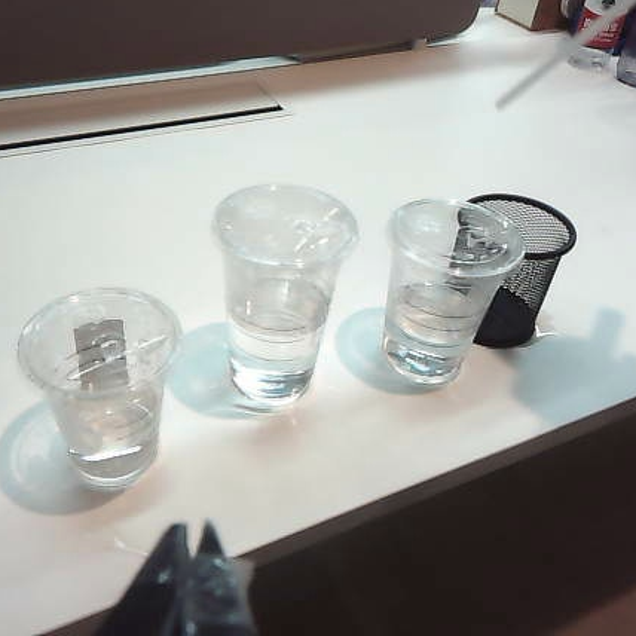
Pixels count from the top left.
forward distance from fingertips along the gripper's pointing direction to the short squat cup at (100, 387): 242 millimetres
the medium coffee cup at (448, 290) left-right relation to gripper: Right
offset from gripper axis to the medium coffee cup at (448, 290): 135 millimetres to the right, 148 millimetres down
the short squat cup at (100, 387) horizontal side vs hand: Left
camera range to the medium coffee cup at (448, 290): 458 millimetres
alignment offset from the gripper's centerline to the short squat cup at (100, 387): 83 millimetres to the left, 161 millimetres down
